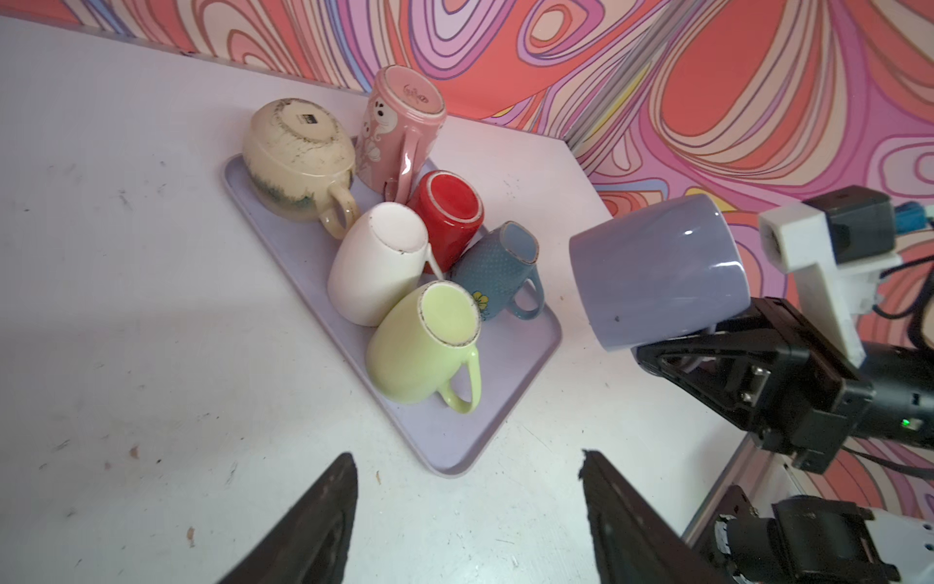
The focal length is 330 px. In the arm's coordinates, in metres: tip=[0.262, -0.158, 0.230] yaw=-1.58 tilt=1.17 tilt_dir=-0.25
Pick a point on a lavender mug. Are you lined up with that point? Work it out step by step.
Lavender mug: at (657, 268)
Where the gripper would land, going straight down: (323, 522)
Offset right in the image: about 0.120 m
Offset up in the image: about 0.108 m
Image right, in the arm's axes = (cos(yaw), sin(yaw)) = (cos(-1.58), sin(-1.58)) = (-0.009, -1.000)
Image up, in the arm's axes = (-sin(yaw), cos(yaw)) = (1.000, -0.009)
Move = offset right * image right + offset up * image up = 0.120 * (-0.009, -1.000) + 0.108 * (1.000, -0.009) = (0.107, -0.121) m
Target = tip + move = (0.262, -0.158) + (0.107, -0.121) = (0.369, -0.279) m
Length of the move = sqrt(0.107^2 + (-0.121)^2) = 0.162 m
Lined up (within 0.02 m)? 0.162 >= 0.02, so no
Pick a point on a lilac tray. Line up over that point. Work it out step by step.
Lilac tray: at (455, 439)
Where the gripper would land, going straight down: (323, 522)
Offset right in the image: about 0.107 m
Offset up in the image: about 0.065 m
Image right, in the arm's axes = (cos(yaw), sin(yaw)) = (cos(-1.58), sin(-1.58)) = (-0.009, -1.000)
Image up, in the arm's axes = (-sin(yaw), cos(yaw)) = (1.000, -0.009)
Move = offset right * image right + offset up * image up = 0.107 * (-0.009, -1.000) + 0.065 * (1.000, -0.009) = (0.064, -0.108) m
Target = tip + move = (0.262, -0.158) + (0.064, -0.108) = (0.326, -0.266) m
Length of the move = sqrt(0.064^2 + (-0.108)^2) = 0.126 m
Lined up to begin with (within 0.02 m)? 0.126 >= 0.02, so no
